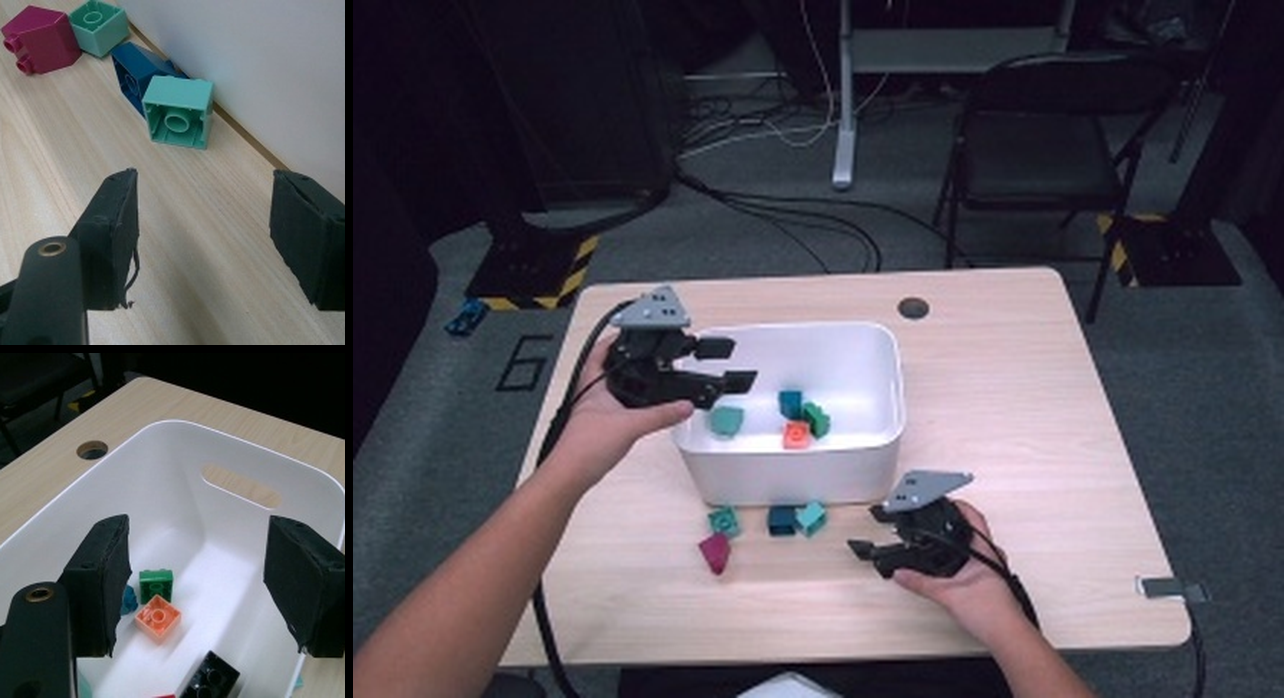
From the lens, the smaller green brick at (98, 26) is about 20.3 centimetres away.
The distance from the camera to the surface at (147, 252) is 14.2 centimetres.
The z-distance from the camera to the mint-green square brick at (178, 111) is 15.5 centimetres.
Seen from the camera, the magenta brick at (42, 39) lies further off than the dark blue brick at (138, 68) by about 3.4 centimetres.
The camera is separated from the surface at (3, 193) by 16.7 centimetres.
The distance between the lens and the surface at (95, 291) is 7.4 centimetres.
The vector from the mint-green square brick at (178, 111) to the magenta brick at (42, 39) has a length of 11.1 centimetres.
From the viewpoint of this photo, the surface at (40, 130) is 18.9 centimetres away.
